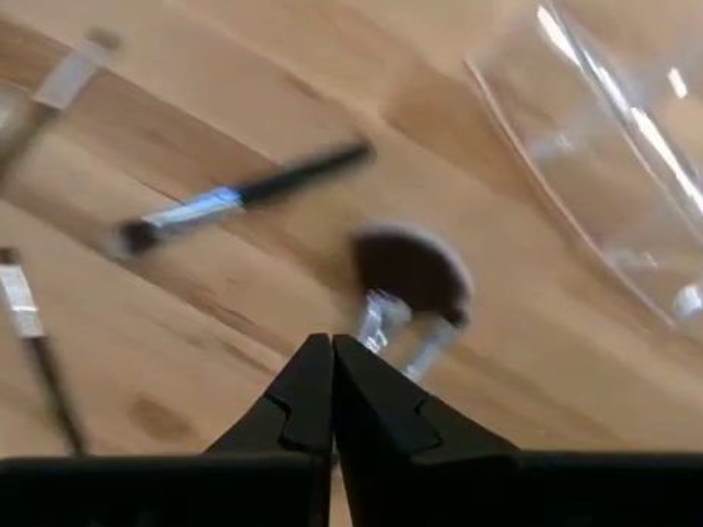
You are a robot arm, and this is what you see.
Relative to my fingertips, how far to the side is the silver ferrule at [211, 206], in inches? Left: 2.0in.
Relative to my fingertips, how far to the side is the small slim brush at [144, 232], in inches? Left: 3.4in.
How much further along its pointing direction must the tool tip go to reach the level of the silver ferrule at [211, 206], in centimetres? 14.7cm.
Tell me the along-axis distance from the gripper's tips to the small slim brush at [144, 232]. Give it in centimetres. 14.2cm.
